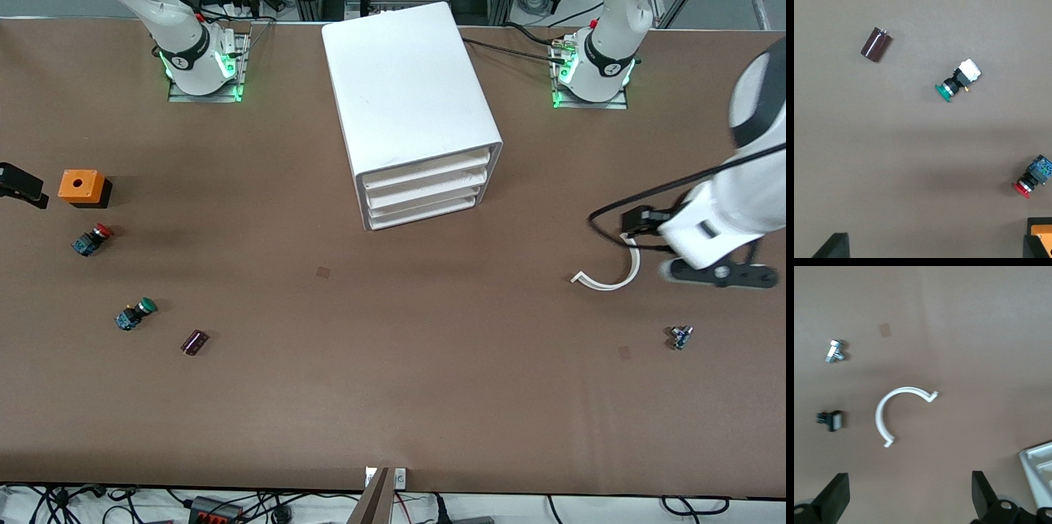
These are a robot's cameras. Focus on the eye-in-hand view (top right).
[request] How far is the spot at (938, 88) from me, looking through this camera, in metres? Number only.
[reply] 0.503
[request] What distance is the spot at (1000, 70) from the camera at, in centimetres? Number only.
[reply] 51.0
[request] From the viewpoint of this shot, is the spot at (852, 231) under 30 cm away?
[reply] nope
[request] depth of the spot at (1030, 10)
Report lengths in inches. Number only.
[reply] 19.2
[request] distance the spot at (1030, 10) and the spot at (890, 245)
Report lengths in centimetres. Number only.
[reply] 50.8
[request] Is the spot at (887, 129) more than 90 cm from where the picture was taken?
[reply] nope
